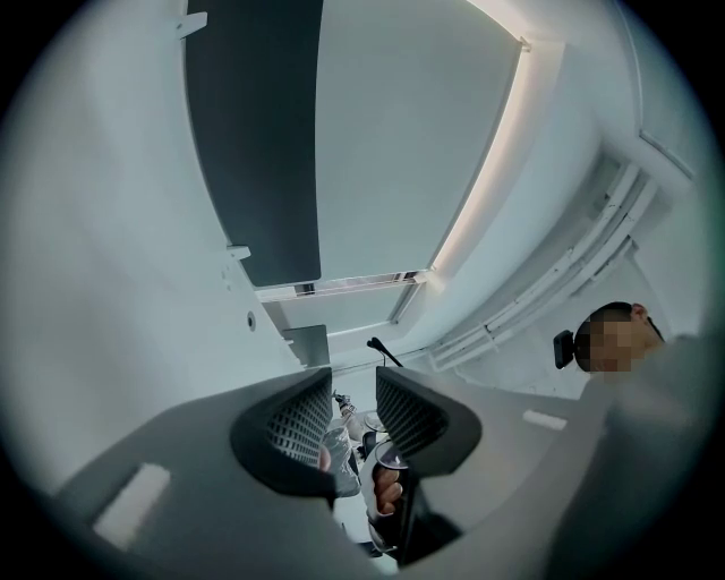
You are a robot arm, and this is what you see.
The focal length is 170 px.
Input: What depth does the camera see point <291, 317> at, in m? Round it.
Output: It's 1.09 metres away.
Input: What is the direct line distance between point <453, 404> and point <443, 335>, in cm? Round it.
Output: Roughly 238 centimetres.
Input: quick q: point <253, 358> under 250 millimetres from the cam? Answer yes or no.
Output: No.
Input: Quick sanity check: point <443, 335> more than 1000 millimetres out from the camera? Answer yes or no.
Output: Yes.
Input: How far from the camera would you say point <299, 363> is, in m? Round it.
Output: Looks like 1.16 metres.
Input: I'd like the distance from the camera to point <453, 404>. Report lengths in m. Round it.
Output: Estimated at 0.06 metres.
